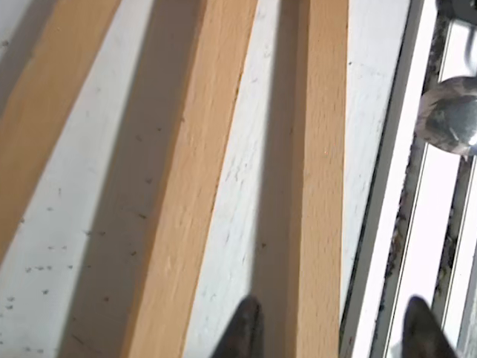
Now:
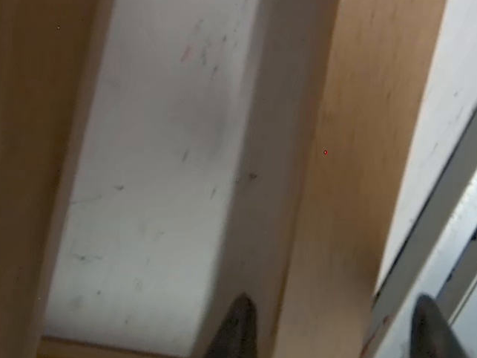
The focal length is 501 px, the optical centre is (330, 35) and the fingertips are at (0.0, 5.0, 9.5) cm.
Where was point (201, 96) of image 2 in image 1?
[236, 199]
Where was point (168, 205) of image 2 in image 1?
[218, 275]
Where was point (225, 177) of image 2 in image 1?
[248, 249]
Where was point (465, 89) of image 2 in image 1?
[363, 174]
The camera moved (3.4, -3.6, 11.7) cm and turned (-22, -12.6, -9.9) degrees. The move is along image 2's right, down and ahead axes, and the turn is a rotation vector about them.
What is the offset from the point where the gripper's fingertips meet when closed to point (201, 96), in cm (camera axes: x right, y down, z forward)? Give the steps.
In image 1: (236, 199)
Lens distortion: small
With the camera's turn undone = (236, 199) rotated by (22, 12.6, 9.9) degrees = (341, -8)
Shift in x = 341 - 201 = 140 px
Pixels from centre = 341 - 330 = 11 px
Depth = (focal length × move right - pixels from centre × move ahead) / shift = (501 × 3.4 - 11 × 11.7) / 140 = (1703.4 - 128.7) / 140 = 1574.7 / 140 = 11.2 cm
Right of the camera = (x - centre x) × depth / focal length = (201 - 330) × 11.2 / 501 = -2.9 cm
Down from the camera = (y - centre y) × depth / focal length = (96 - 35) × 11.2 / 501 = 1.4 cm
Offset = (right, down, depth) - fingertips = (-2.9, 1.4, 11.2) - (0.0, 5.0, 9.5) = (-2.9, -3.6, 1.7) cm
Between the fingers? no
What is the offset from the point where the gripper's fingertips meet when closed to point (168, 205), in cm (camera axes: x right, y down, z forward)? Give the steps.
In image 1: (218, 275)
Lens distortion: small
With the camera's turn undone = (218, 275) rotated by (22, 12.6, 9.9) degrees = (316, 53)
Shift in y = 53 - 205 = -152 px
Pixels from centre = 53 - 35 = 18 px
Depth = (focal length × move down - pixels from centre × move ahead) / shift = (501 × (-3.6) - 18 × 11.7) / (-152) = (-1803.6 - 210.6) / (-152) = -2014.2 / (-152) = 13.3 cm
Right of the camera ≈ -4.3 cm
Down from the camera ≈ 4.2 cm
Offset = (right, down, depth) - fingertips = (-4.3, 4.2, 13.3) - (0.0, 5.0, 9.5) = (-4.3, -0.8, 3.8) cm
Between the fingers? no
